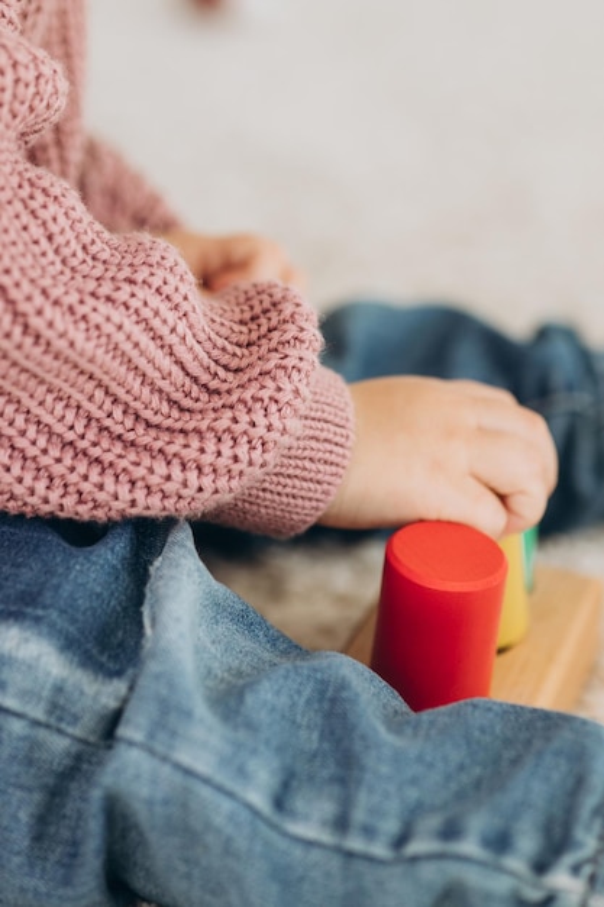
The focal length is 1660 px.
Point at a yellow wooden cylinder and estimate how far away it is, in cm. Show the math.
Pixel: (514, 593)
Opposite edges: (512, 645), (517, 535)
Size in pixels = sqrt((517 - 512)^2 + (645 - 535)^2) = 110 px
Actual size: about 3.7 cm
Distance from the camera = focal length * actual size / size in pixels = 1660 * 3.7 / 110 = 55.8 cm
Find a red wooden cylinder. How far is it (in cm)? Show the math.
Pixel: (439, 613)
Opposite edges: (429, 707), (448, 523)
Size in pixels = sqrt((448 - 429)^2 + (707 - 523)^2) = 185 px
Actual size: about 5.6 cm
Distance from the camera = focal length * actual size / size in pixels = 1660 * 5.6 / 185 = 50.2 cm
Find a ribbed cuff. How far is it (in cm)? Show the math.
Pixel: (300, 468)
Opposite edges: (257, 532), (348, 390)
Size in pixels = sqrt((348 - 257)^2 + (532 - 390)^2) = 169 px
Actual size: about 5.4 cm
Distance from the camera = focal length * actual size / size in pixels = 1660 * 5.4 / 169 = 53.0 cm
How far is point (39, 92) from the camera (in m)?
0.467
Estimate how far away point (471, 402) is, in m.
0.558
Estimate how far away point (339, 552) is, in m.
0.634
